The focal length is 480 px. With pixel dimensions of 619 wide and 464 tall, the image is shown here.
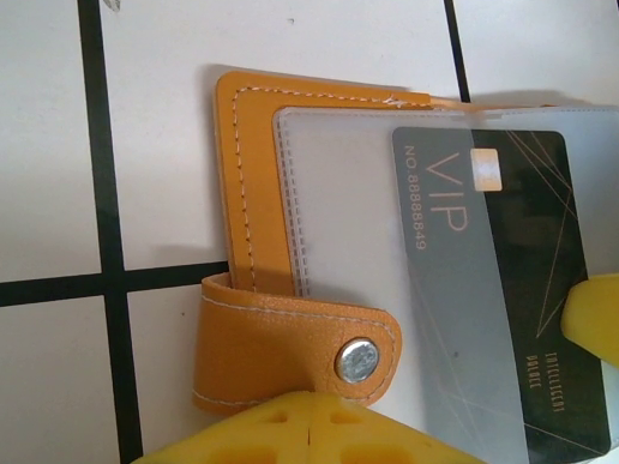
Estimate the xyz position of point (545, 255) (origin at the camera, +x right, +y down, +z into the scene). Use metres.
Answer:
(0.061, 0.006, 0.123)

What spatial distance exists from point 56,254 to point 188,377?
1.27 inches

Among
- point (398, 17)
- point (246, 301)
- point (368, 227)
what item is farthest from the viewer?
point (398, 17)

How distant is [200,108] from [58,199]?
3.3cm

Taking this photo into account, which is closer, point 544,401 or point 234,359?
point 234,359

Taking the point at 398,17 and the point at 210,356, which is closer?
the point at 210,356

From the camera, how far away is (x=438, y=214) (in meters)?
0.112

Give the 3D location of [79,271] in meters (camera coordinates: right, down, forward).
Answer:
(-0.040, 0.007, 0.082)

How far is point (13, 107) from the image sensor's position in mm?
81

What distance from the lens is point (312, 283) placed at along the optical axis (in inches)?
3.76

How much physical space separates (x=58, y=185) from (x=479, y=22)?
129mm

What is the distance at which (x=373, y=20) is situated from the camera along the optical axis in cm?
12.6

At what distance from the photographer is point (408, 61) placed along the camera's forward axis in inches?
5.11

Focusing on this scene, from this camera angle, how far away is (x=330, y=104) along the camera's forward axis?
11.0 centimetres

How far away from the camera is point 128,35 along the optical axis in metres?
0.093

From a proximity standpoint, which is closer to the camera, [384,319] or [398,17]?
[384,319]

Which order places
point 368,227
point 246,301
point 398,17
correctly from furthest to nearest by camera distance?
point 398,17
point 368,227
point 246,301

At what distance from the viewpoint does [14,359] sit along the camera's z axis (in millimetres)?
76

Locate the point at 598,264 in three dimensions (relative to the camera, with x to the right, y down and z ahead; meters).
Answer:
(0.080, 0.009, 0.131)

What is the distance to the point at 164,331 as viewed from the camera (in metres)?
0.088

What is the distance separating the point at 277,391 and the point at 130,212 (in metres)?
0.043

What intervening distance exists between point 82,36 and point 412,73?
0.082 metres

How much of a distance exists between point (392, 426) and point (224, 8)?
0.091m
